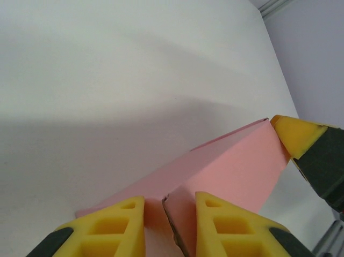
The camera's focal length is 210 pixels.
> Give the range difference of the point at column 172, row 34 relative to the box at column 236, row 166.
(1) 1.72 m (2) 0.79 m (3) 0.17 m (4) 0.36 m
3
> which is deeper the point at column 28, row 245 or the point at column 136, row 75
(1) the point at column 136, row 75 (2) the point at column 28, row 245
1
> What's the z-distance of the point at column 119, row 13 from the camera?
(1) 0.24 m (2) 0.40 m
1
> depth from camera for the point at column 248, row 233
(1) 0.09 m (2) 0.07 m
2
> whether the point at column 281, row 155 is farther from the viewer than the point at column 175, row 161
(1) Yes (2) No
2
